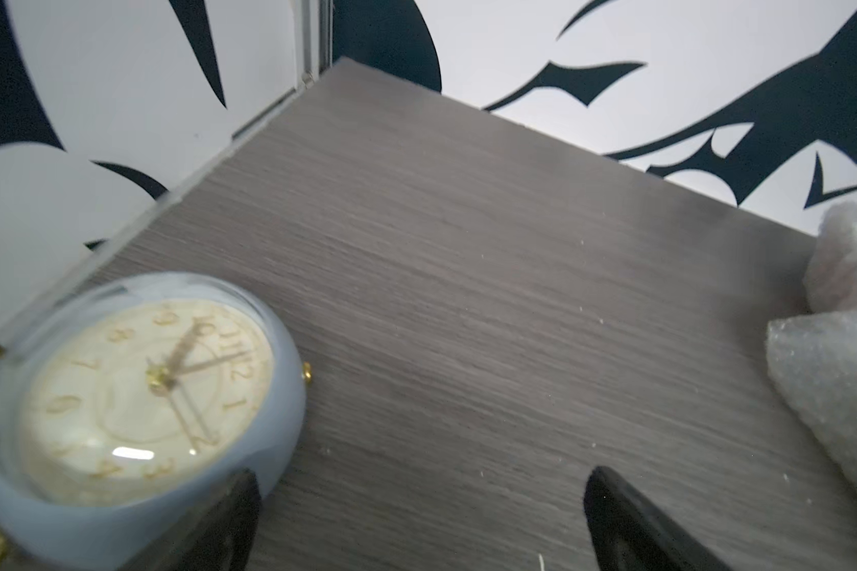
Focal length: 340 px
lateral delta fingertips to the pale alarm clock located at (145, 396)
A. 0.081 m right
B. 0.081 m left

B.

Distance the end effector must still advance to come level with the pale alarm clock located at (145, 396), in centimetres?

1.7 cm

